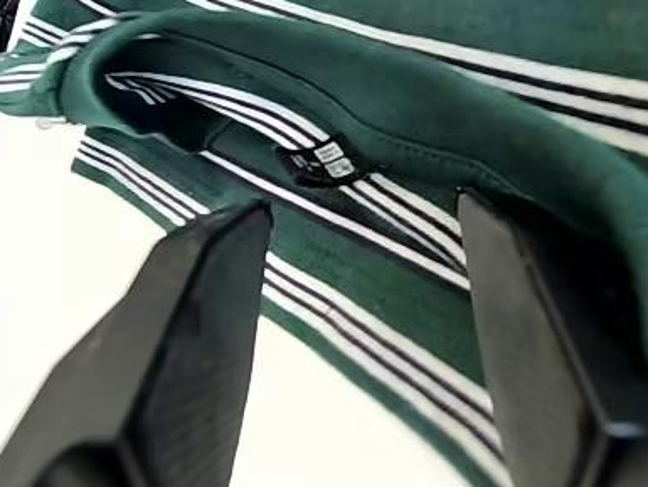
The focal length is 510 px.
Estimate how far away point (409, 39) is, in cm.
12.3
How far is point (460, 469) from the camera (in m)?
0.11
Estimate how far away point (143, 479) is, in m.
0.06
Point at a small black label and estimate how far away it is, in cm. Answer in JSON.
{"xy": [329, 164], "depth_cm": 13.0}
